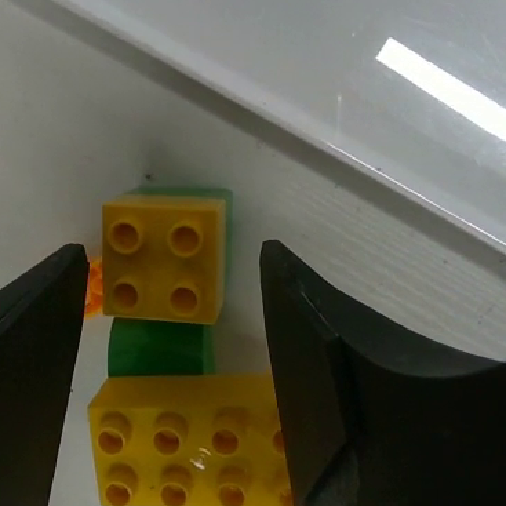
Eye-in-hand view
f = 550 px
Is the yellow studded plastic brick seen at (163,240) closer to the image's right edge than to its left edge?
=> no
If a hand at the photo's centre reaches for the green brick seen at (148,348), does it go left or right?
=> left
